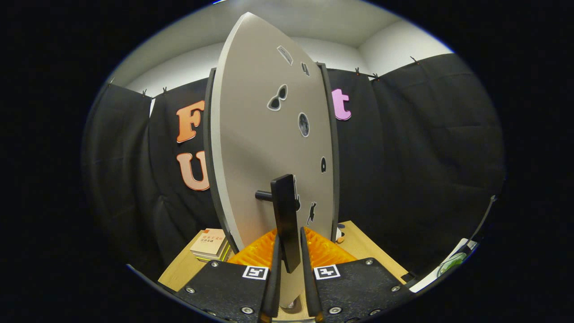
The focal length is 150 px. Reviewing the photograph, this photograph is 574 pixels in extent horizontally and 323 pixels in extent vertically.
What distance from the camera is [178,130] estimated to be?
2.434 ft

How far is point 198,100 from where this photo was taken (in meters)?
0.74

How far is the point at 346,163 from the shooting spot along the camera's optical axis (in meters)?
1.01

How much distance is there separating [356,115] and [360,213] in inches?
35.21

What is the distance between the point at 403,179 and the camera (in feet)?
2.62

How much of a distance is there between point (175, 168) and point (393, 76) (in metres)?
1.71

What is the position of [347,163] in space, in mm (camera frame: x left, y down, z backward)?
(-409, -36, -1012)

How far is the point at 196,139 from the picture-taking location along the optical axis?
75.7cm

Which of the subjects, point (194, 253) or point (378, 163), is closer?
point (194, 253)

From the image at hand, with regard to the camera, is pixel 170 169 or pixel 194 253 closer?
pixel 194 253

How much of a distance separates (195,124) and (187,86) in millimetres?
423

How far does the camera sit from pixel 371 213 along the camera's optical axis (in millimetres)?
1049

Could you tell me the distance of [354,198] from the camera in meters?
1.05

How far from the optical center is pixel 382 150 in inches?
38.39

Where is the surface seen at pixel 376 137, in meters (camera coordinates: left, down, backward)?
(-0.657, -0.262, -0.966)

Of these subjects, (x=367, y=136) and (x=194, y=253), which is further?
(x=367, y=136)

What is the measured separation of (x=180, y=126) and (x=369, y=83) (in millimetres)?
1467
